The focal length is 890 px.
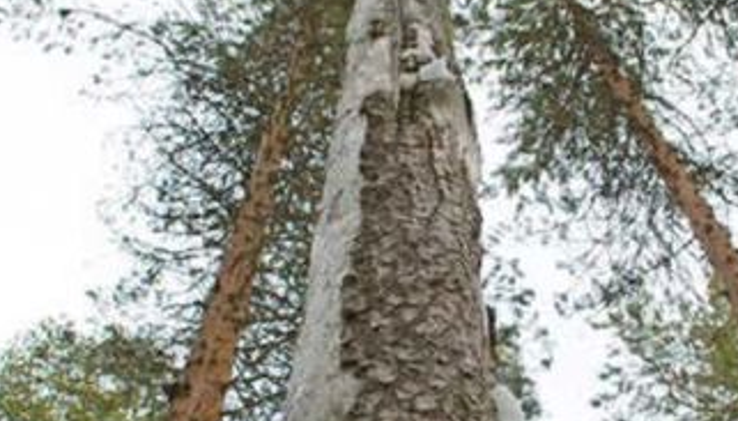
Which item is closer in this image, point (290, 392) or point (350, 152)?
point (290, 392)

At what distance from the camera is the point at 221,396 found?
6.31m

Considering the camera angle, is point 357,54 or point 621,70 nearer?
point 357,54

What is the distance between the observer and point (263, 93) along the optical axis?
8065 millimetres

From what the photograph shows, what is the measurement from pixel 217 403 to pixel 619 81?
4472 mm

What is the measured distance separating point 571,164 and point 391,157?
650cm

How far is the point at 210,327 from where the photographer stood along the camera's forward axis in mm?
6491

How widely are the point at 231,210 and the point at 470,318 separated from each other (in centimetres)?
644

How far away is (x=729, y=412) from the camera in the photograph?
28.0ft

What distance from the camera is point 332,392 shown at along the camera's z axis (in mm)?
1655

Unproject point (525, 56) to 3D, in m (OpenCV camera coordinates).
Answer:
(1.51, -1.48, 8.39)

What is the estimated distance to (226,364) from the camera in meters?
6.38

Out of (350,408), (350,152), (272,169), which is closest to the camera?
(350,408)

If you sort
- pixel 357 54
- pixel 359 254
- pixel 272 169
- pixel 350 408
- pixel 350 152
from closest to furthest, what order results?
pixel 350 408 < pixel 359 254 < pixel 350 152 < pixel 357 54 < pixel 272 169

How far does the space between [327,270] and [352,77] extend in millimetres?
1067

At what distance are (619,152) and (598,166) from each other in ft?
0.85

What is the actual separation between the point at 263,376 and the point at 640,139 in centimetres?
393

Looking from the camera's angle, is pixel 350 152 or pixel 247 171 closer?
pixel 350 152

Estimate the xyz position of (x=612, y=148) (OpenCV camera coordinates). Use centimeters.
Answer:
(234, -59, 833)

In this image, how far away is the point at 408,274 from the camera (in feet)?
6.37

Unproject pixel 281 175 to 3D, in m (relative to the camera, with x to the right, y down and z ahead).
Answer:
(-0.78, -0.32, 8.27)

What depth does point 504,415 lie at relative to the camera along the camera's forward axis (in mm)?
1700

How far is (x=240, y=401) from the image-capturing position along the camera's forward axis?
8.10m
